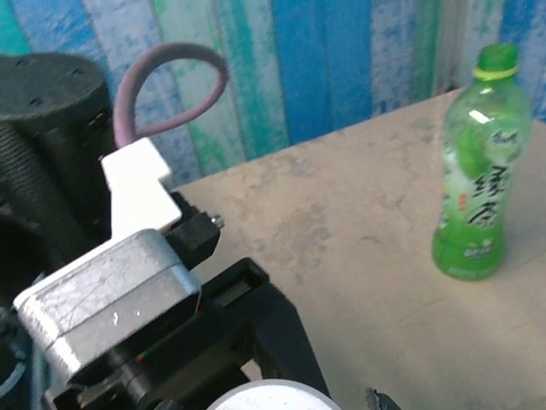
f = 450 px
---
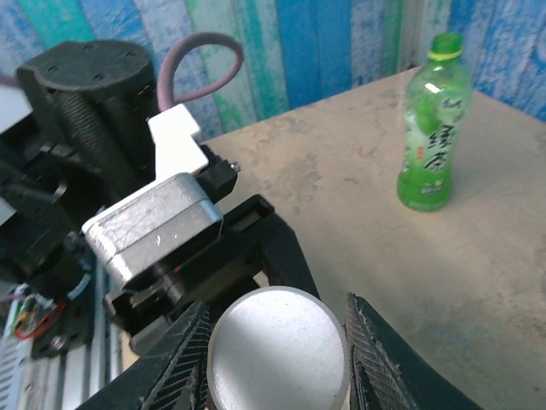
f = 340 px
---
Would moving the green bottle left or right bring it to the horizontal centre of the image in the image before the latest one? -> left
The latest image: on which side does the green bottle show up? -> right
